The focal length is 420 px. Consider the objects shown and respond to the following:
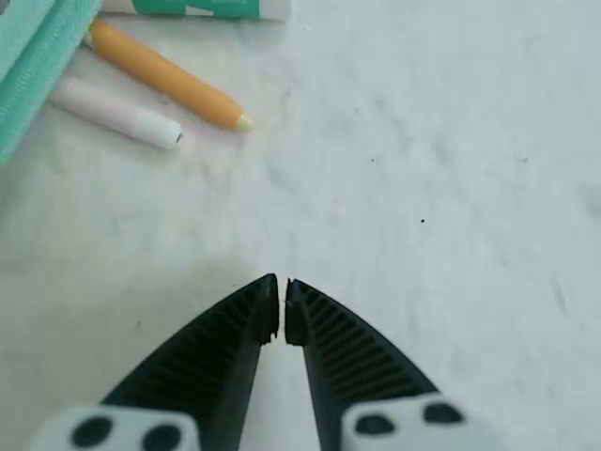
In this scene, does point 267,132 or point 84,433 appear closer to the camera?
point 84,433

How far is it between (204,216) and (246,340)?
0.066 metres

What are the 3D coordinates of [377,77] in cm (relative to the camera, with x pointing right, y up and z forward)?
(2.8, 6.2, 17.7)

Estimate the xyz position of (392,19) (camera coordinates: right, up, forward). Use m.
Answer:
(0.036, 0.089, 0.184)

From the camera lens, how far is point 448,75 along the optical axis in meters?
0.179

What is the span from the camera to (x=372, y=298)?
156 millimetres

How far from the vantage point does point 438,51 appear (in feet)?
0.596

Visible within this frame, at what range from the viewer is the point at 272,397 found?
146 millimetres

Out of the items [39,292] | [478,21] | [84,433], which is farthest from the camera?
[478,21]

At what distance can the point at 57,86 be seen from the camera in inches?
6.27

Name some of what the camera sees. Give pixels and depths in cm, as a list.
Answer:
- yellow pen (170, 77): 16.2 cm
- white pen (117, 115): 16.0 cm

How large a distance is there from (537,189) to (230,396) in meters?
0.144

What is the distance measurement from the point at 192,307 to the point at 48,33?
0.099 meters

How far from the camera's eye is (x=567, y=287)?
16.2 centimetres

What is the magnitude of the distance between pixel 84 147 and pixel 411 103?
130 mm

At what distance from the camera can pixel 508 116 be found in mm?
177

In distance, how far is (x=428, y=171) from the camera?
0.554ft

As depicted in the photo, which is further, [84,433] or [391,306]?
[391,306]
